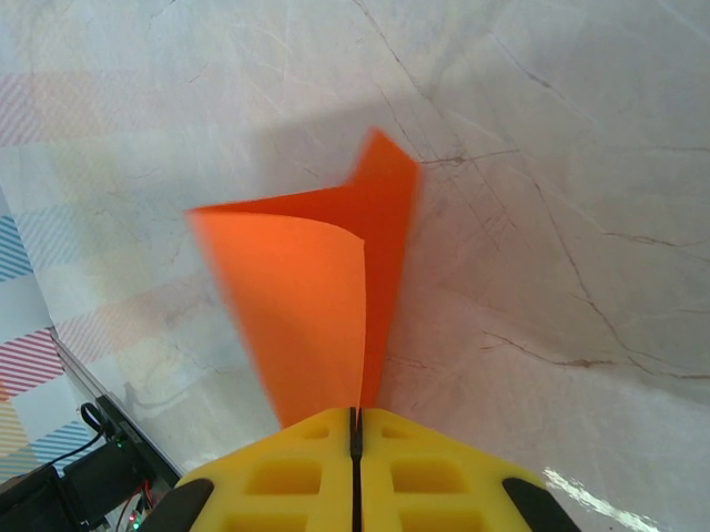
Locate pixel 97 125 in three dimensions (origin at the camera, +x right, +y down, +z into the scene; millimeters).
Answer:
(-146, -82, 249)

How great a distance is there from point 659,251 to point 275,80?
11.2cm

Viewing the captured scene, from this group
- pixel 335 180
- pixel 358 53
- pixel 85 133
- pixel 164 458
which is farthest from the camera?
pixel 164 458

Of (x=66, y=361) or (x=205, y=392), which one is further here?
(x=66, y=361)

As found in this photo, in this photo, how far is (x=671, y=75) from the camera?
0.231 feet

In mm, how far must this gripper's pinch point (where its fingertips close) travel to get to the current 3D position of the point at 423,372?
45

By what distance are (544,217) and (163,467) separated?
1.420ft

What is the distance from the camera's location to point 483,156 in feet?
0.32

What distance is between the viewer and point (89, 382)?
0.56 m

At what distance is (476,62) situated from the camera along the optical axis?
91 millimetres

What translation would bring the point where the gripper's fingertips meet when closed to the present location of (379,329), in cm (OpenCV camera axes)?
(0.8, -1.5, 4.7)

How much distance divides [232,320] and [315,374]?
0.06 m

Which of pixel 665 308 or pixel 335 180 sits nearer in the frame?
pixel 665 308

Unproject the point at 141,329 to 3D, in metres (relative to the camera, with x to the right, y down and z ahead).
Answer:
(-0.154, 0.046, 0.321)

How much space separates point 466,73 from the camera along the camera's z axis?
9.3 centimetres

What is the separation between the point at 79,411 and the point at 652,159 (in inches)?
32.48

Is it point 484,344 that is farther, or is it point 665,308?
point 484,344

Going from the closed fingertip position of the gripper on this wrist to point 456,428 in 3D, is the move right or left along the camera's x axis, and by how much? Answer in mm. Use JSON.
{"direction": "right", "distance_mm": 31}

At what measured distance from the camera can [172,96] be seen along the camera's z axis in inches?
7.11

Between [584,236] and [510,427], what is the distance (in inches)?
2.26

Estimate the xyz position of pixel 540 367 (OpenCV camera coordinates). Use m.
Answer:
(0.046, 0.024, 0.104)

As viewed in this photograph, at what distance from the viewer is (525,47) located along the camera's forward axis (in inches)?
3.30

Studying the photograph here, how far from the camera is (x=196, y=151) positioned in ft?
0.59

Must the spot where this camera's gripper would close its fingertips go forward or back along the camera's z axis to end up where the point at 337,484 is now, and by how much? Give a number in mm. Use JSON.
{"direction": "back", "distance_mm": 31}

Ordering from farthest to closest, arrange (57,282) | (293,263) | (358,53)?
1. (57,282)
2. (293,263)
3. (358,53)

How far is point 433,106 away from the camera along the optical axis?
101mm

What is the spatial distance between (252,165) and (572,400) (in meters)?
0.12
